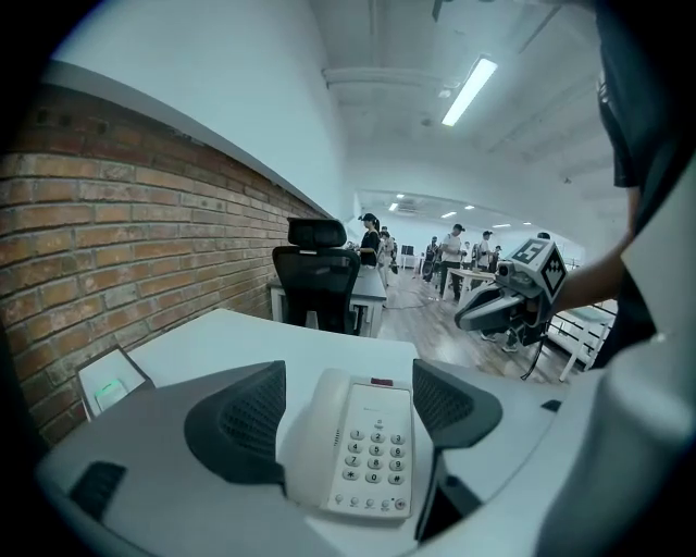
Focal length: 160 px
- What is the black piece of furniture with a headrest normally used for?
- Sitting at a desk
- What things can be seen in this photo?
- A white telephone, gripper jaws, a black office chair, tables, a brick wall, ceiling lights, several people and a handheld device with black-and-white markers.
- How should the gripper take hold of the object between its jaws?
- Gently, by its two sides
- camera to the black office chair near <317, 276> distance pls
Reply in plain English.
- In this image, the depth of the black office chair near <317, 276> is roughly 90.6 centimeters.
